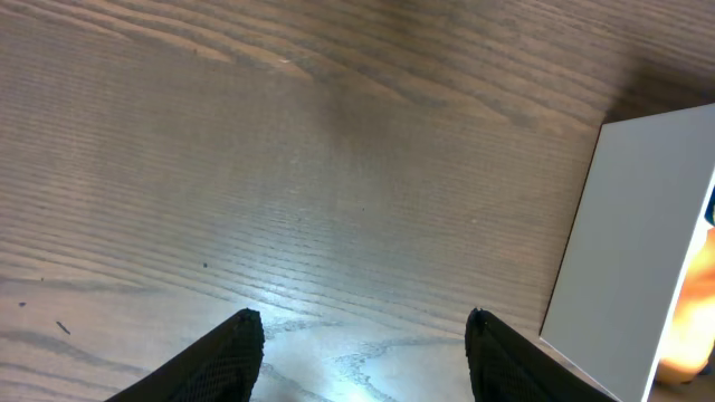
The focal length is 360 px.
the move, not forward, that aims the claw at the orange-yellow soft toy near (x=688, y=340)?
Right 10.1 inches, down 5.8 inches.

Tell me how much farther the gripper must advance to line up with the orange-yellow soft toy near (x=688, y=340).
~5.3 inches.

